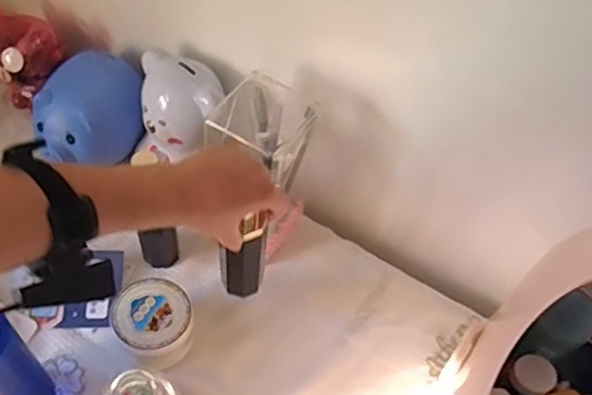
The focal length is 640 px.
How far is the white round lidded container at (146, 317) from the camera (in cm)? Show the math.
Opposite edges: (154, 277), (154, 368)
Physical size ≈ 10.2 cm
Size in the image = 368 − 277 = 91 px
Depth = focal length × physical size ÷ size in the image = 640 × 10.2 ÷ 91 = 71.7 cm
